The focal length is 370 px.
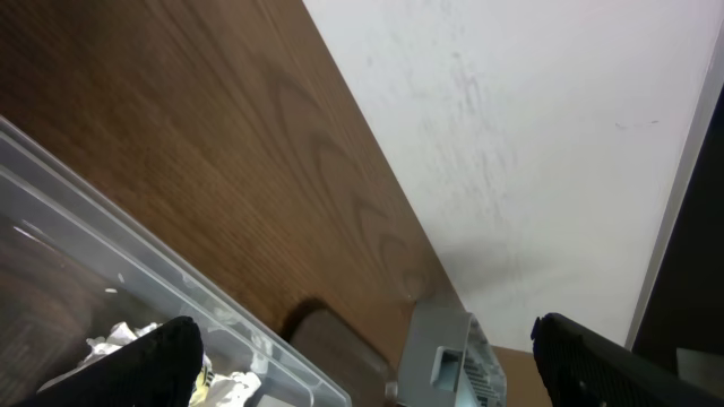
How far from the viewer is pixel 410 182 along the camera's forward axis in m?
0.59

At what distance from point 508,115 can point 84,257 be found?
419mm

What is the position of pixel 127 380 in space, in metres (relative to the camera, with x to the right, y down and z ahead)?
(-0.044, 0.033, 0.067)

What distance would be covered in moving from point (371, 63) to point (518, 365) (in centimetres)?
103.8

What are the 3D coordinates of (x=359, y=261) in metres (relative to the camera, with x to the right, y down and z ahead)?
(-0.007, 0.077, 0.493)

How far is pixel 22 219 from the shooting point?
0.19 m

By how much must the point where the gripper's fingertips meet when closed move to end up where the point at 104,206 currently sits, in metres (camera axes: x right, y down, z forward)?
(-0.160, -0.032, 0.131)

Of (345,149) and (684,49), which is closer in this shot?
(684,49)

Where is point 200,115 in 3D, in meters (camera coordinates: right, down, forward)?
(-0.127, -0.069, 0.284)

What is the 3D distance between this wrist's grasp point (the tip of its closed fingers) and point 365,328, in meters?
0.44

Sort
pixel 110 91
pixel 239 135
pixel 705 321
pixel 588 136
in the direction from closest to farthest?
1. pixel 110 91
2. pixel 239 135
3. pixel 588 136
4. pixel 705 321

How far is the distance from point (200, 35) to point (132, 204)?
14.0 centimetres

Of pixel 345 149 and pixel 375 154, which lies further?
pixel 375 154

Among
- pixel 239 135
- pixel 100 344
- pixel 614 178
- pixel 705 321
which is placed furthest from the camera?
pixel 705 321

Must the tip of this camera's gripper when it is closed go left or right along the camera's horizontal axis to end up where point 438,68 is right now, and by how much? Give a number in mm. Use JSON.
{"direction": "right", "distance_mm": 83}

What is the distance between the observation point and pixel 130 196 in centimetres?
24.0

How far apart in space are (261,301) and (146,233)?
128 millimetres

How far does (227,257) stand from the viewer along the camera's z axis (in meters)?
0.31

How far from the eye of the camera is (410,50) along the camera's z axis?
398 millimetres

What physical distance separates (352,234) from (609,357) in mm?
411

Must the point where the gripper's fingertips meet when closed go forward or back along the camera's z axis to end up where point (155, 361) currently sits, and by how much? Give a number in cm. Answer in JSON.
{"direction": "back", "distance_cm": 2.0}

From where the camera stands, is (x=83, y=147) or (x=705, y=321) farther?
(x=705, y=321)

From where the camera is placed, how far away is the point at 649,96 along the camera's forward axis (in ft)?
1.19

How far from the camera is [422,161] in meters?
0.54

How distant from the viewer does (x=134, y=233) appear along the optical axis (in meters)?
0.24

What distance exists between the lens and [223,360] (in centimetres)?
28.4

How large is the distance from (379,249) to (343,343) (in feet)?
0.47
